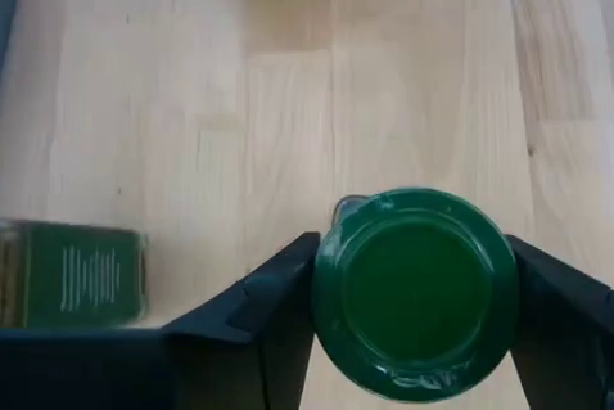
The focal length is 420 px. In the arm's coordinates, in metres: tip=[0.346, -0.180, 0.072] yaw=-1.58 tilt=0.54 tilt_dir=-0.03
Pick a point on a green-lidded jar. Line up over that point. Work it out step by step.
Green-lidded jar: at (415, 293)
Where the gripper would land: (398, 255)
Offset right in the image: about 0.001 m
Offset up in the image: about -0.009 m
Image right, in the arm's axes = (cos(yaw), sin(yaw)) = (cos(-1.58), sin(-1.58)) = (-0.009, -1.000)
Image up, in the arm's axes = (-sin(yaw), cos(yaw)) = (1.000, -0.009)
Move = offset right * image right + offset up * image up = 0.001 * (-0.009, -1.000) + (-0.009) * (1.000, -0.009) = (-0.009, -0.001) m
Goal = tip + move = (0.346, -0.180) + (-0.009, -0.001) = (0.337, -0.181) m
Length of the move = sqrt((-0.009)^2 + (-0.001)^2) = 0.009 m
Lined up already (within 0.02 m)? 0.009 < 0.02, so yes
